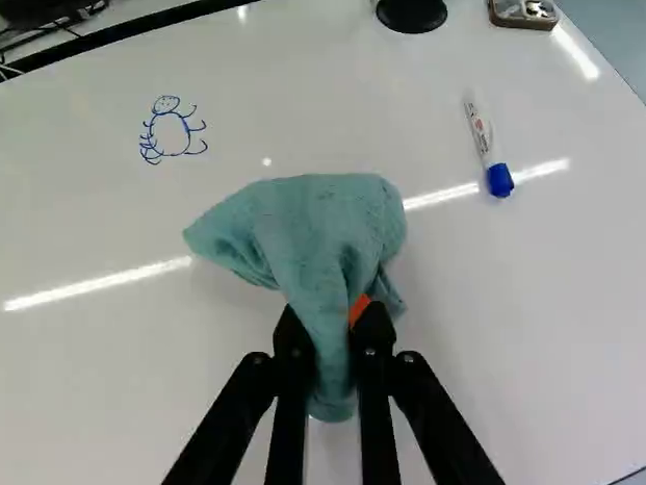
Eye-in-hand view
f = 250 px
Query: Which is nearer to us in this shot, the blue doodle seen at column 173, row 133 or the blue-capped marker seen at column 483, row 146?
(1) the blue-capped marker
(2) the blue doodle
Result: 1
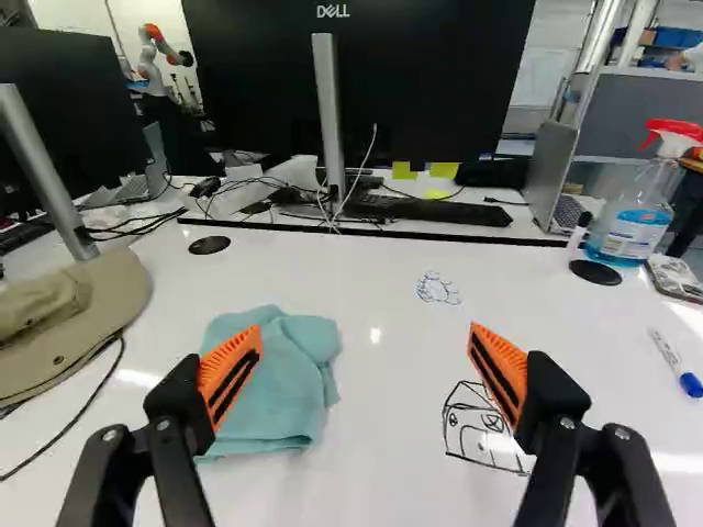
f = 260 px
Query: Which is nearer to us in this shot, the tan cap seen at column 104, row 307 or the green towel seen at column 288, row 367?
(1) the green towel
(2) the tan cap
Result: 1
